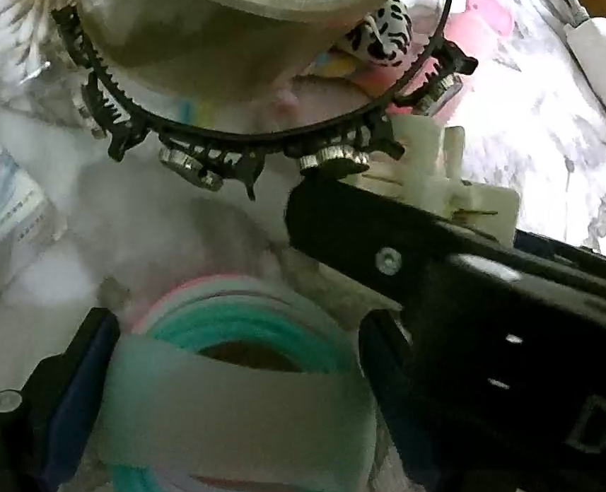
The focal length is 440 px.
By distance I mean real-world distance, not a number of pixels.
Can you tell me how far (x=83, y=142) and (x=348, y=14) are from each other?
0.093 metres

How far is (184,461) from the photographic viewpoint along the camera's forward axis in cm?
9.1

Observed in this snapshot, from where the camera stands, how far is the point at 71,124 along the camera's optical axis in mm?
124

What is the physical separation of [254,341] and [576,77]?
25.8 cm

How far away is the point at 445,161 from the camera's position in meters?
0.105

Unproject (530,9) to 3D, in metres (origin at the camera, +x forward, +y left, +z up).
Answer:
(0.234, -0.164, 0.153)

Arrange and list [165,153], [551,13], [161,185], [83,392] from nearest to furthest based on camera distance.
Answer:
1. [83,392]
2. [165,153]
3. [161,185]
4. [551,13]

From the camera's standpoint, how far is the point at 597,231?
0.609ft

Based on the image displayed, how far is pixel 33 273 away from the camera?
0.110 meters

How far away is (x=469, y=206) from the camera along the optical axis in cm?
10.0

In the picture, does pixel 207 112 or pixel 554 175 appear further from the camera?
pixel 554 175

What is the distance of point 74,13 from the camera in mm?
110

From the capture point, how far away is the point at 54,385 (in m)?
0.076

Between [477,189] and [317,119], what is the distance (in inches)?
2.78

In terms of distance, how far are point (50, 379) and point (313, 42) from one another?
0.319 feet

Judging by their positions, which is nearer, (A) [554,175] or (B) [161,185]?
(B) [161,185]

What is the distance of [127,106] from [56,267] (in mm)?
52

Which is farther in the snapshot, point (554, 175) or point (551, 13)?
point (551, 13)

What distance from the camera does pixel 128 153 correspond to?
0.419ft

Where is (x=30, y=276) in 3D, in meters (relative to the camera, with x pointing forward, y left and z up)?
(0.109, 0.079, -0.011)

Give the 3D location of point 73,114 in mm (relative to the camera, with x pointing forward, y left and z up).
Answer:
(126, 76, 44)

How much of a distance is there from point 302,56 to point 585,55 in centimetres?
23.7

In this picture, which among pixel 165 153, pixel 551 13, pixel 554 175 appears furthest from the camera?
pixel 551 13
